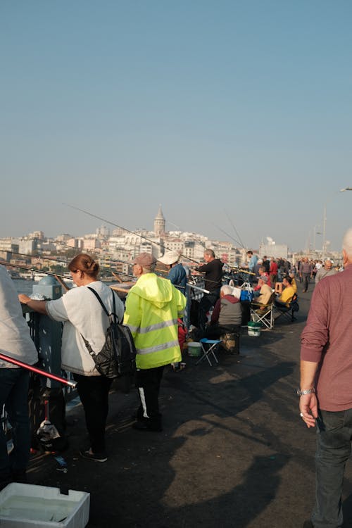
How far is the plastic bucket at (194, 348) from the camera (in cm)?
877.3
